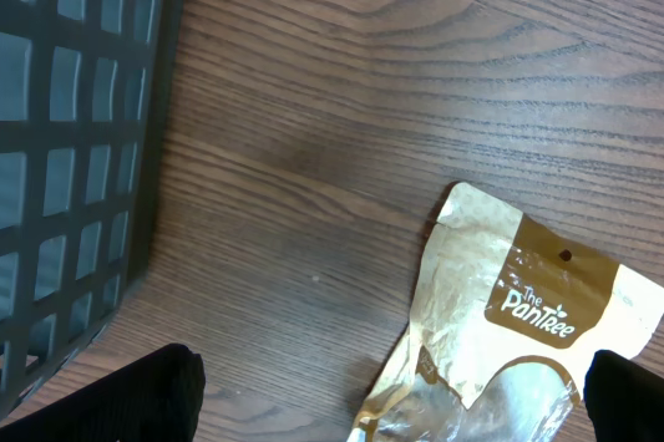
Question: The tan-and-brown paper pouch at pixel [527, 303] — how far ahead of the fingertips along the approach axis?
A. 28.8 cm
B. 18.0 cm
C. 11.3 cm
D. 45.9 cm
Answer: C. 11.3 cm

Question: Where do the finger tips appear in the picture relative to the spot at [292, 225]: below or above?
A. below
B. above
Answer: A. below

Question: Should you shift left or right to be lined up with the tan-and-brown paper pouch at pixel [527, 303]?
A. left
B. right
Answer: B. right

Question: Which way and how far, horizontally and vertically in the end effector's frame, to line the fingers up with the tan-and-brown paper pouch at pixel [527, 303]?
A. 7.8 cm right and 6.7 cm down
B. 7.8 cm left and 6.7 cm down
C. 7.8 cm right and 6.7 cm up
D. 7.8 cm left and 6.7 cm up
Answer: A. 7.8 cm right and 6.7 cm down

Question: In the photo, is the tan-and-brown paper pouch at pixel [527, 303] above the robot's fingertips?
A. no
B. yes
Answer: B. yes

